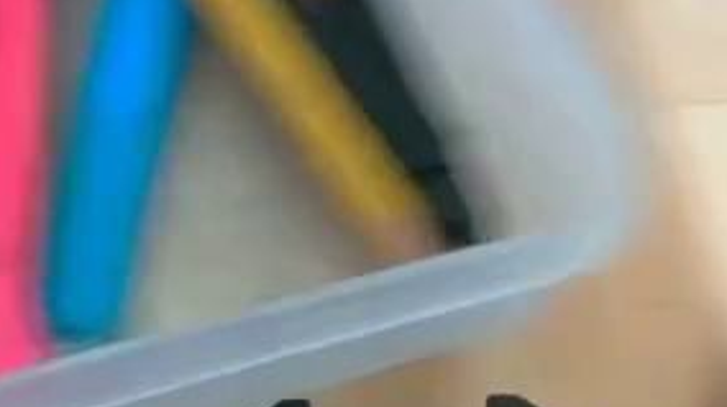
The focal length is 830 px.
* **camera range to point (375, 49):** 0.14 m.
* **closer one (point (116, 390), point (134, 67)):** Point (116, 390).
* **point (241, 328)–point (336, 405) distance:** 0.02 m.
* **point (241, 328) depth estimate:** 0.13 m.
* **lens-to-point (305, 75) distance:** 0.14 m.
* **distance camera to point (336, 405):** 0.12 m.
* **distance camera to point (357, 272):** 0.14 m.
